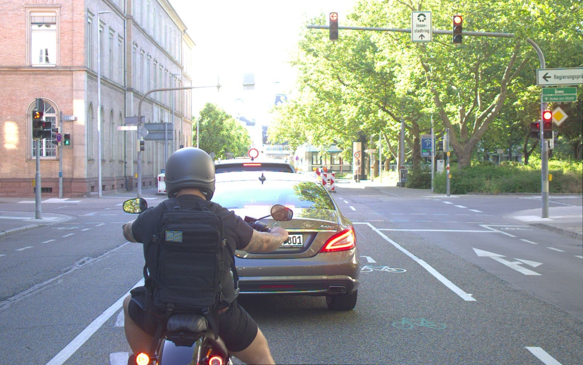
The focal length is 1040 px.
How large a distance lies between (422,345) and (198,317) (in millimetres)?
4375

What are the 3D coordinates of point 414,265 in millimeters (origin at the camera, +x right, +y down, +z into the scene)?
(1913, 1308, 15914)

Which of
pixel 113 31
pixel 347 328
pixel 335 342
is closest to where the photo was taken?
pixel 335 342

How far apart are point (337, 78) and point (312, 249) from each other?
66.6 m

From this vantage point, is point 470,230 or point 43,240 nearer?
point 43,240

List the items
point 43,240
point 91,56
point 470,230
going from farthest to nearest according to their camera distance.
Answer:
point 91,56
point 470,230
point 43,240

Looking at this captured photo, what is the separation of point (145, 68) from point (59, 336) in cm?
5510

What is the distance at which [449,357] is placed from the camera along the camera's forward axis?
8.45 meters

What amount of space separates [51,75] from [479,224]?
26.8 metres

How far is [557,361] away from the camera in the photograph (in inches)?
323

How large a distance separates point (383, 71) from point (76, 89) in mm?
26725

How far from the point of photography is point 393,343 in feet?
29.4

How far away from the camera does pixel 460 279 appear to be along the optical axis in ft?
46.3

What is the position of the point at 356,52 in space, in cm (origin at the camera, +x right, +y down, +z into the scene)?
(485, -903, 7522)

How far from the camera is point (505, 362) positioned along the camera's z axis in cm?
812

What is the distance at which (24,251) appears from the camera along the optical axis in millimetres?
18916

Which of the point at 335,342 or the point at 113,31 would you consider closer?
the point at 335,342

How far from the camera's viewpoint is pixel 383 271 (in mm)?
14997

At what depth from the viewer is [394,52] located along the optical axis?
6047 cm

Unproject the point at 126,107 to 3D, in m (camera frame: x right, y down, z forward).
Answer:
(-9.03, -3.90, 57.68)

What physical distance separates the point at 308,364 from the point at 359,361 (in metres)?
0.44

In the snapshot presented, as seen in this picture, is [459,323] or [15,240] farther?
[15,240]

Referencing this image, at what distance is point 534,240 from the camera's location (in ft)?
72.8
